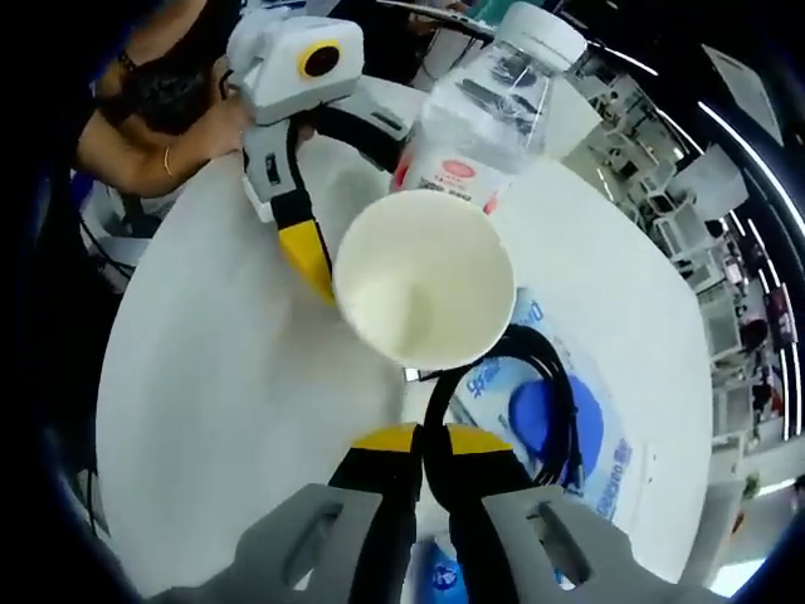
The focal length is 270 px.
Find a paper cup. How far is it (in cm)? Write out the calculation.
Position in the image: (437, 279)
Opposite edges: (382, 199), (464, 363)
Apparent size = √((464 - 382)² + (363 - 199)²) = 183 px
Real size ≈ 7.1 cm
Distance = focal length × real size / apparent size = 270 × 7.1 / 183 = 10.5 cm
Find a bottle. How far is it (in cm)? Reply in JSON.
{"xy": [479, 126], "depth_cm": 7.9}
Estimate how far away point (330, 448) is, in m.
0.136
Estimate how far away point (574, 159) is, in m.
2.276
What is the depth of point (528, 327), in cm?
17.3
